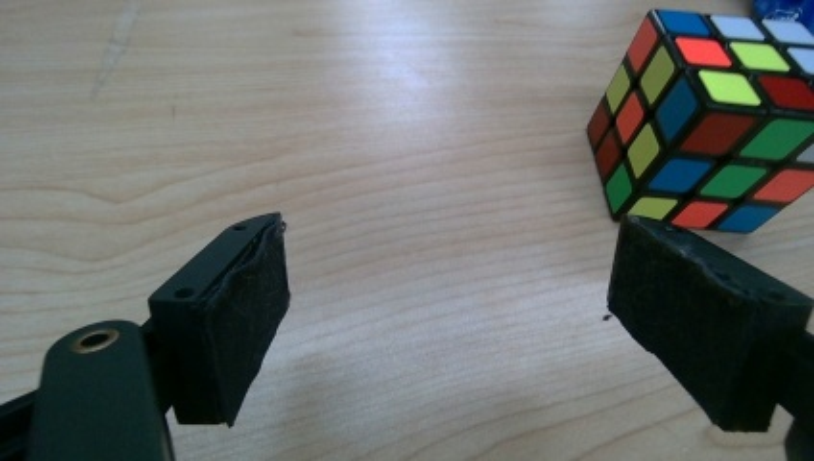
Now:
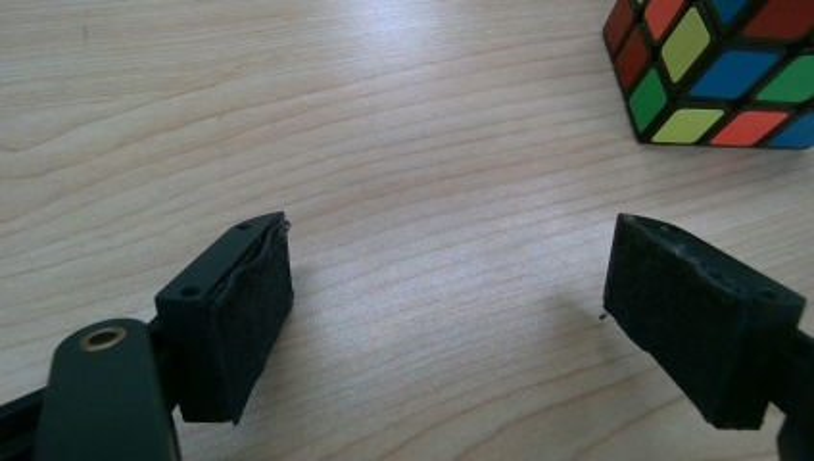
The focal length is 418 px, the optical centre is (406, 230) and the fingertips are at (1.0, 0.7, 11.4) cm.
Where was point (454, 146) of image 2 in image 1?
[464, 217]
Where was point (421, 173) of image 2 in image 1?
[436, 237]
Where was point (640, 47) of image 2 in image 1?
[613, 146]
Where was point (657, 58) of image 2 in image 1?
[625, 157]
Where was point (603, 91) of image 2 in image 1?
[586, 177]
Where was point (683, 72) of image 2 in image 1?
[642, 171]
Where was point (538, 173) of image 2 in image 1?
[530, 242]
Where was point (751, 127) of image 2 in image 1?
[701, 214]
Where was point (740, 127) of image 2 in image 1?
[692, 213]
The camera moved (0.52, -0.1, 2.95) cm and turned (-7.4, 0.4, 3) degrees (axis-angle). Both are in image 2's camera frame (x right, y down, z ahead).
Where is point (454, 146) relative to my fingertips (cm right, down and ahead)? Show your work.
Match in image 1: (464, 217)
Lens distortion: small, but the parallax is too slight for a reliable depth
Estimated depth ≈ 12.8 cm
Right of the camera = (x - centre x) × depth / focal length = (454 - 406) × 12.8 / 418 = 1.5 cm
Down from the camera = (y - centre y) × depth / focal length = (146 - 230) × 12.8 / 418 = -2.6 cm
From the fingertips = (right, down, depth) - fingertips = (1.5, -2.6, 12.8) - (1.0, 0.7, 11.4) = (0.5, -3.3, 1.4) cm
Would closing now pinch that exact spot? no
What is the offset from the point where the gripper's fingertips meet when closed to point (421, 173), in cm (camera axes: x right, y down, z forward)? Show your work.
Match in image 1: (436, 237)
Lens distortion: small
With the camera's turn undone = (436, 237) rotated by (7.4, -0.4, -3) degrees = (432, 181)
Parallax in x = 432 - 421 = 11 px
Pixels from centre = 432 - 406 = 26 px
Depth = (focal length × move right - pixels from centre × move ahead) / parallax = (418 × 0.52 - 26 × 2.95) / 11 = (217.36 - 76.7) / 11 = 140.66 / 11 = 12.8 cm
Right of the camera = (x - centre x) × depth / focal length = (421 - 406) × 12.8 / 418 = 0.5 cm
Down from the camera = (y - centre y) × depth / focal length = (173 - 230) × 12.8 / 418 = -1.7 cm
From the fingertips = (right, down, depth) - fingertips = (0.5, -1.7, 12.8) - (1.0, 0.7, 11.4) = (-0.5, -2.4, 1.4) cm
Would closing now pinch that exact spot? no
